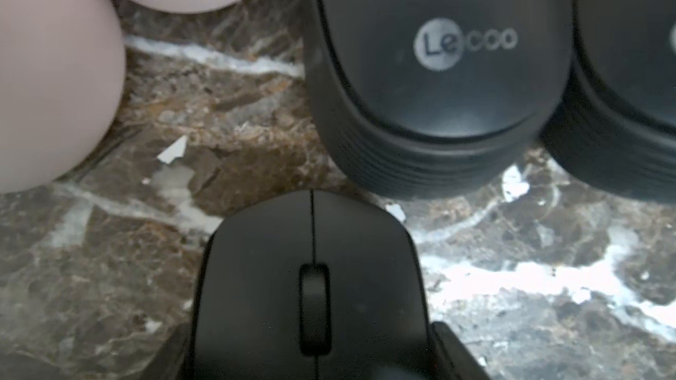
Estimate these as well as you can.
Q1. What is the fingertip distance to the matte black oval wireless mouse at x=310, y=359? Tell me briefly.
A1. About 1.9cm straight-line.

